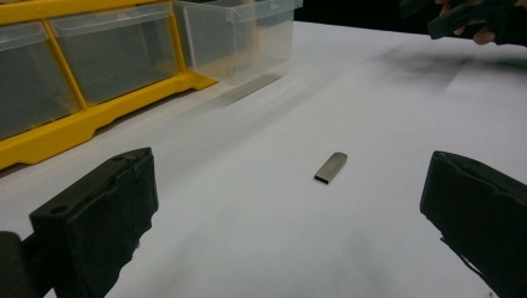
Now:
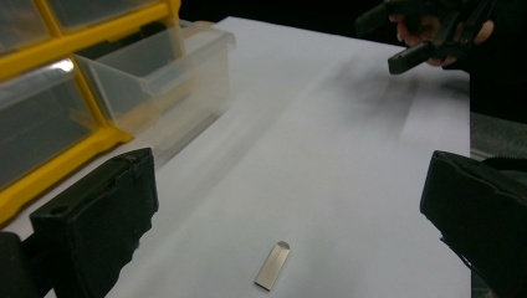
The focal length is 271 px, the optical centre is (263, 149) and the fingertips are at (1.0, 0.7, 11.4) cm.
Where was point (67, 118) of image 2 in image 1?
[154, 67]
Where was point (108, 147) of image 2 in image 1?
[184, 89]
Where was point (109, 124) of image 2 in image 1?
[188, 70]
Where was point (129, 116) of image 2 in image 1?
[208, 67]
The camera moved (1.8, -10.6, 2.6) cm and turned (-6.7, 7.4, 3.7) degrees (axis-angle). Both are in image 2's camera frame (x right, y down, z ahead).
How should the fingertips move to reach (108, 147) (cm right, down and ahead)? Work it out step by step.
Same point in image 1: (184, 89)
Lens distortion: small
Corrected for the turn = (184, 89) rotated by (6.7, -7.4, -3.7) degrees = (136, 58)
Parallax in y = 58 - 147 = -89 px
Pixels from centre = 58 - 149 = -91 px
Depth = (focal length * move down - pixels from centre * move ahead) / parallax = (271 * (-10.6) - (-91) * 2.6) / (-89) = (-2872.6 - (-236.6)) / (-89) = -2636 / (-89) = 29.6 cm
Right of the camera ~ -17.1 cm
Down from the camera ~ -0.2 cm
From the fingertips = (right, down, depth) - fingertips = (-17.1, -0.2, 29.6) - (1.0, 0.7, 11.4) = (-18.1, -0.9, 18.2) cm
If I closed now, would that point be between the fingertips? no
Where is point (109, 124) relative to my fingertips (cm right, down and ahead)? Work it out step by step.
Same point in image 1: (188, 70)
Lens distortion: small
Corrected for the turn = (188, 70) rotated by (6.7, -7.4, -3.7) degrees = (138, 36)
Parallax in y = 36 - 124 = -88 px
Pixels from centre = 36 - 149 = -113 px
Depth = (focal length * move down - pixels from centre * move ahead) / parallax = (271 * (-10.6) - (-113) * 2.6) / (-88) = (-2872.6 - (-293.8)) / (-88) = -2578.8 / (-88) = 29.3 cm
Right of the camera = (x - centre x) * depth / focal length = (109 - 263) * 29.3 / 271 = -16.7 cm
Down from the camera = (y - centre y) * depth / focal length = (124 - 149) * 29.3 / 271 = -2.7 cm
From the fingertips = (right, down, depth) - fingertips = (-16.7, -2.7, 29.3) - (1.0, 0.7, 11.4) = (-17.7, -3.4, 17.9) cm
If I closed now, would that point be between the fingertips? no
